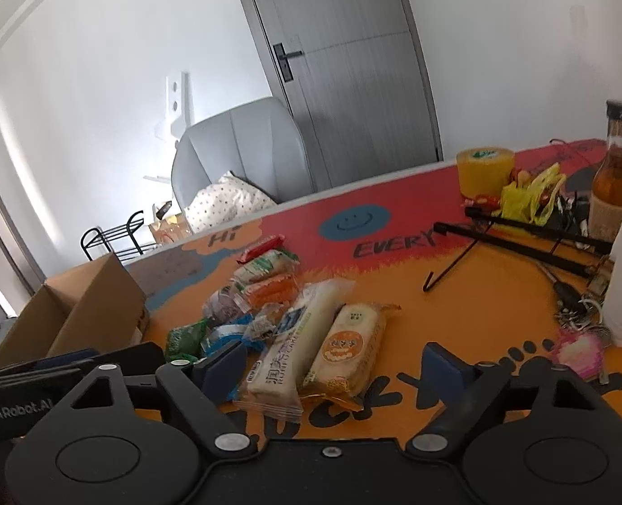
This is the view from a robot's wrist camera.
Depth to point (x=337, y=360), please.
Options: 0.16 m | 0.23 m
0.23 m
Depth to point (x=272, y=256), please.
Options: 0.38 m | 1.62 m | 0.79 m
0.38 m
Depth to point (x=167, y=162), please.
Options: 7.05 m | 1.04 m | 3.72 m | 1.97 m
1.97 m
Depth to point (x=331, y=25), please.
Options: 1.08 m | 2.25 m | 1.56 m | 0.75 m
1.56 m
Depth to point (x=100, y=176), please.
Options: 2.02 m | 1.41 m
2.02 m
